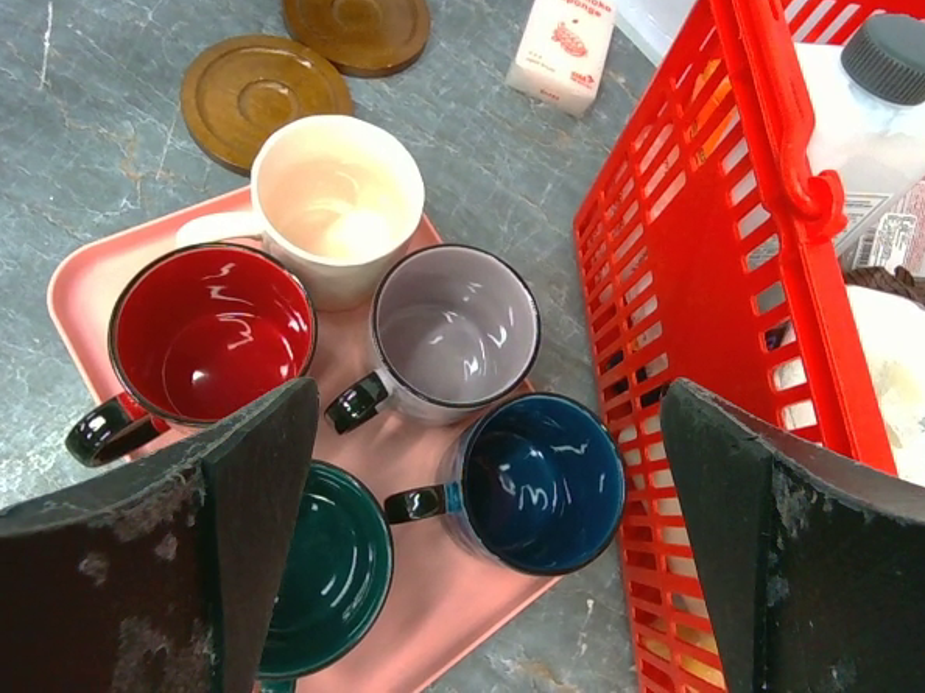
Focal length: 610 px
Question: Left or right: which way does the pink tray at (452, 598) travel to reach the red mug at (212, 327) in this shot?
A: right B: left
Answer: B

Question: Pretend the robot grabs the pink tray at (452, 598) and brings it to the red basket at (707, 221). Does the gripper carry it left or right in the frame?
A: right B: left
Answer: A

Question: For the red basket at (707, 221) to reach the red mug at (212, 327), which vertical direction in the image does it need to move?
A: up B: down
Answer: B

Question: With respect to the red basket at (707, 221), does the pink tray at (452, 598) appear down or up in the frame?
A: down B: up
Answer: A

